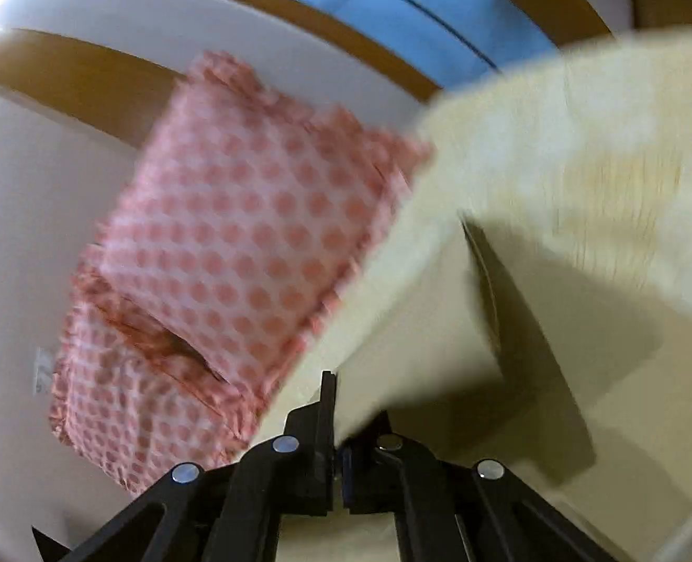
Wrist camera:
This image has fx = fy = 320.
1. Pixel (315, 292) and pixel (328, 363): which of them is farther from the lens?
pixel (315, 292)
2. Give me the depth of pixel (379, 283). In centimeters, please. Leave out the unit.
29.2
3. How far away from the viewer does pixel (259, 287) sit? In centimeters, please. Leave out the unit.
37.0
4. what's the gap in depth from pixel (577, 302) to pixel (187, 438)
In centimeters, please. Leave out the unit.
35.1
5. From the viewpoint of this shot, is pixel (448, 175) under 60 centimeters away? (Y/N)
Y.
